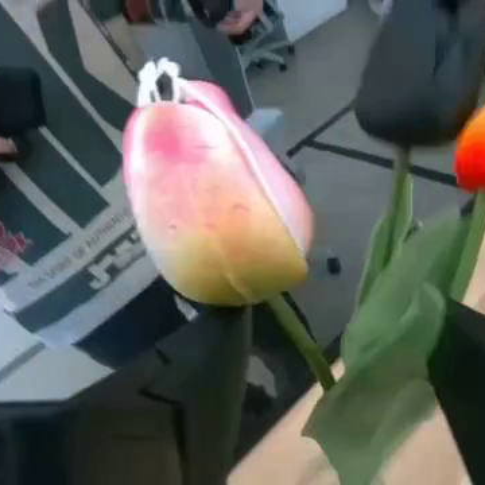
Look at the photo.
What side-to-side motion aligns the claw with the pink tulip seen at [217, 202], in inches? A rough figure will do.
left: 1

